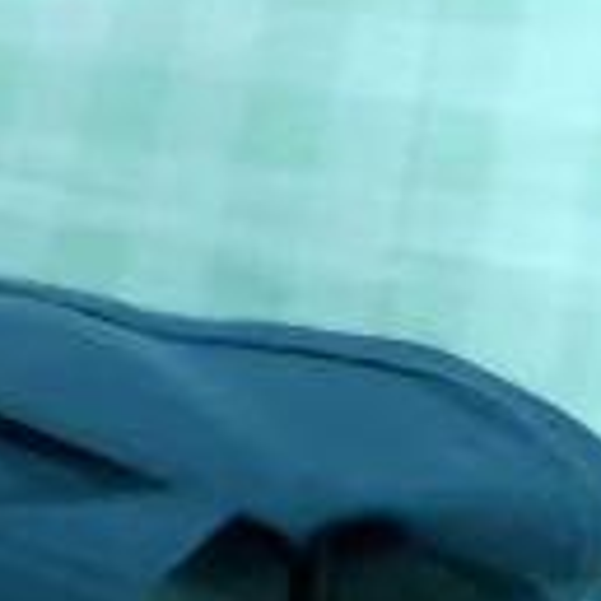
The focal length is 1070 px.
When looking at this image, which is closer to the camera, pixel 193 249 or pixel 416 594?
pixel 416 594

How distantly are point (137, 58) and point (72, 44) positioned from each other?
0.035m

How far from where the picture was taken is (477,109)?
0.469 m

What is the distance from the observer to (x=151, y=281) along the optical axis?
1.603ft

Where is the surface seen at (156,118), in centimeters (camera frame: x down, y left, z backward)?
(-8.6, 6.8, -50.4)

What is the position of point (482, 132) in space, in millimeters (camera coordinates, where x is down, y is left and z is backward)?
(-73, -79, -467)

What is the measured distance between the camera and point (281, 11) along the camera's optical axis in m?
0.500

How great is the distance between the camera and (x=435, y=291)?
45.8cm

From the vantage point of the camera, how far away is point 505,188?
1.508 ft

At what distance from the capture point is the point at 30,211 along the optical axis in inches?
20.10

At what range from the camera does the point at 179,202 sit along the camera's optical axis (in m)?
0.493

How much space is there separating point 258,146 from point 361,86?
54mm

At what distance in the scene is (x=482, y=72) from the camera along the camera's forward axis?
47.2 centimetres

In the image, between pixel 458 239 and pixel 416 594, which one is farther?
pixel 458 239

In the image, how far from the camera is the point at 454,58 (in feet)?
1.563

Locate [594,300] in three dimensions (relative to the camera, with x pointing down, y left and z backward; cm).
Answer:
(0.0, -12.1, -44.0)

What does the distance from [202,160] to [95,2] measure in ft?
0.334

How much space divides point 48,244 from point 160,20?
0.120m

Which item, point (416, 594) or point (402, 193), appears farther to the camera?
point (402, 193)

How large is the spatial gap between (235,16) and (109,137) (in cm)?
8.3

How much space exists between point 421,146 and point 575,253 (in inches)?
3.24
